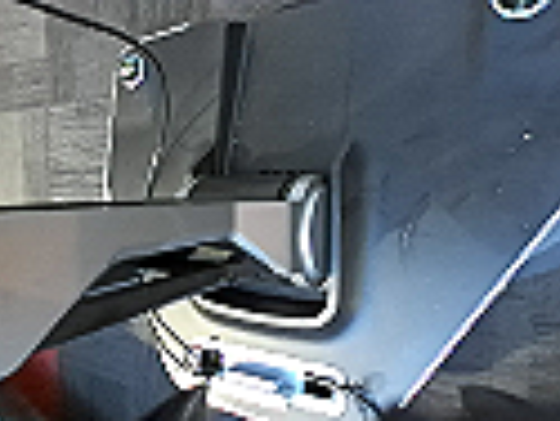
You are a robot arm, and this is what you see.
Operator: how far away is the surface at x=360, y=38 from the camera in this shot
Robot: Around 507 millimetres.
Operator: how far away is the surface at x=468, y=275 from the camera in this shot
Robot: Around 439 millimetres.
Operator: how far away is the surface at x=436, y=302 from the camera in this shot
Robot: Around 452 millimetres.
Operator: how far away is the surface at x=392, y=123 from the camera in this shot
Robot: Around 484 millimetres.
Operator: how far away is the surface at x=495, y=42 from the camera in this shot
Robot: Around 429 millimetres.
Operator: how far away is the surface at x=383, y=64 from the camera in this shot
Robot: Around 491 millimetres.
